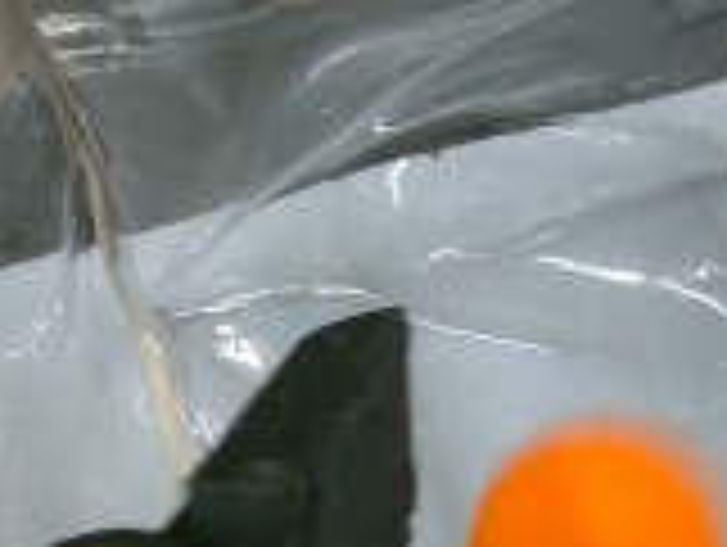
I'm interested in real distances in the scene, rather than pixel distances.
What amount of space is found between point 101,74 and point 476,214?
141mm

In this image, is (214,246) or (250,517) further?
(214,246)

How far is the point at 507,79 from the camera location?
1.138ft

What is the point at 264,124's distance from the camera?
1.142ft

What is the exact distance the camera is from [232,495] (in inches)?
2.88

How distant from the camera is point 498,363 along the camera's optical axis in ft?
1.087

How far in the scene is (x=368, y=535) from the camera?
8.5 cm

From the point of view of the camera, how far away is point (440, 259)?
350 mm

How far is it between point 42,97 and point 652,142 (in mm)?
219

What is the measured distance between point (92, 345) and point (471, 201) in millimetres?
136

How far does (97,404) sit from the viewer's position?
1.119 ft

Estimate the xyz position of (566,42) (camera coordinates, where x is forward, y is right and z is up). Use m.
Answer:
(0.333, 0.070, 0.079)

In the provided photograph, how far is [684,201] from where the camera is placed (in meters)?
0.351

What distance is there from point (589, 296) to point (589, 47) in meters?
0.086

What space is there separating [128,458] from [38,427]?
31mm

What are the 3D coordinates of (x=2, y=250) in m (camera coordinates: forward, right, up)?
(0.365, -0.117, 0.007)

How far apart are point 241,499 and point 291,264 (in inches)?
11.11

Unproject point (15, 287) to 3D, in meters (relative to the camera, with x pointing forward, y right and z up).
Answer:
(0.362, -0.112, -0.005)

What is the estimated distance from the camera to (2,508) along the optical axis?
1.079ft
